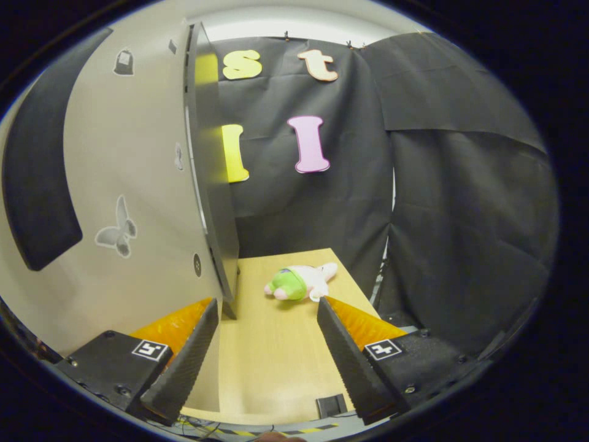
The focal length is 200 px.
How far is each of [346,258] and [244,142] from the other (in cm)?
82.3

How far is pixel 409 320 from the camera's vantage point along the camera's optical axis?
847mm

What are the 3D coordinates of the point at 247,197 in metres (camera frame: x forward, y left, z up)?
(0.821, 0.199, 0.116)

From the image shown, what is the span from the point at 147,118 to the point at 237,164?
2.076 feet

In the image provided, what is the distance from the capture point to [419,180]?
765mm

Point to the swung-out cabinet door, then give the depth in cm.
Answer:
(141, 184), 14.6 cm

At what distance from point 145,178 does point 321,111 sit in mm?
921

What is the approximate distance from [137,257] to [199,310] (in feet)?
0.26

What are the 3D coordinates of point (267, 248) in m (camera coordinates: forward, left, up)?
(0.902, 0.123, -0.148)

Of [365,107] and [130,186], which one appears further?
[365,107]

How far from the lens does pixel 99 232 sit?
8.2cm

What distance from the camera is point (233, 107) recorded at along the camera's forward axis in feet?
2.45

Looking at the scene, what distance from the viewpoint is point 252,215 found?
842 mm

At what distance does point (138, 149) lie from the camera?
137mm

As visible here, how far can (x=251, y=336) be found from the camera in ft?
1.29

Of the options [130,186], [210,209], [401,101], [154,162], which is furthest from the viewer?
[401,101]

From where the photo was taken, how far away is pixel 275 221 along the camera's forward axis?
2.872 feet

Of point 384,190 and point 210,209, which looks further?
point 384,190
